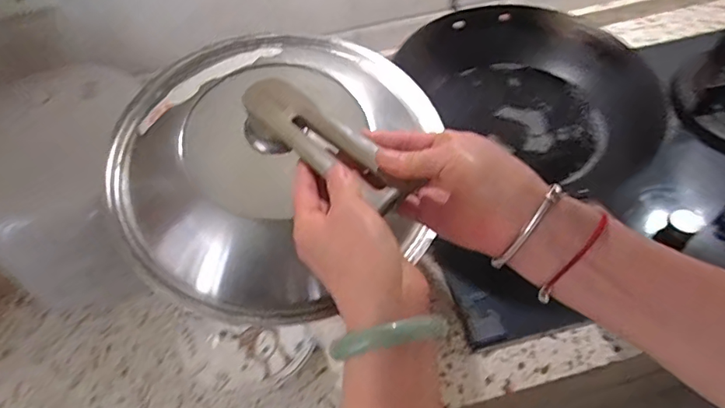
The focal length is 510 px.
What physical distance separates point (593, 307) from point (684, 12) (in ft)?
2.92

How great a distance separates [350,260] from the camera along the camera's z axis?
0.28 meters

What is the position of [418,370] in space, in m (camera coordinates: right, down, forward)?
(0.031, 0.090, 0.275)

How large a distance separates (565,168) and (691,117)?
289 millimetres

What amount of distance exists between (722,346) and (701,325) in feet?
0.05

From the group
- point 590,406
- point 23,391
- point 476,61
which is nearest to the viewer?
point 23,391

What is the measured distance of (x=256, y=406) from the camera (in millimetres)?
598

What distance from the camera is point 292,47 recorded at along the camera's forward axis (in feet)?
1.84

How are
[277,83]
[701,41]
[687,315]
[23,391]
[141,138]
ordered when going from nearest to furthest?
[687,315]
[277,83]
[141,138]
[23,391]
[701,41]

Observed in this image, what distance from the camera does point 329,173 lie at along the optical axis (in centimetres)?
36.0

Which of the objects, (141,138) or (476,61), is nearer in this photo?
(141,138)

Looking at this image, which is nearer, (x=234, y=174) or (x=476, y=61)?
(x=234, y=174)

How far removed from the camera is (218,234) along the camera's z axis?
474mm

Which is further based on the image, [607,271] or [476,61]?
[476,61]

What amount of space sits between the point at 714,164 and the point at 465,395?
1.827ft

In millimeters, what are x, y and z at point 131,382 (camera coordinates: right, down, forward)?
(-288, 222, 629)

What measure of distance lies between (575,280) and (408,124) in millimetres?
265

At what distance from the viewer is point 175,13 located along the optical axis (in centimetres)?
77.7

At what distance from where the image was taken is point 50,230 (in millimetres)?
596

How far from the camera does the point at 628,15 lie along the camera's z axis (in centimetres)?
93.8

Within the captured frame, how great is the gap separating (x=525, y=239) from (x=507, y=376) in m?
0.36

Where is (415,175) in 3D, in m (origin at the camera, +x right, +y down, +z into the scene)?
(0.036, -0.019, 0.344)

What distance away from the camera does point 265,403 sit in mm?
603
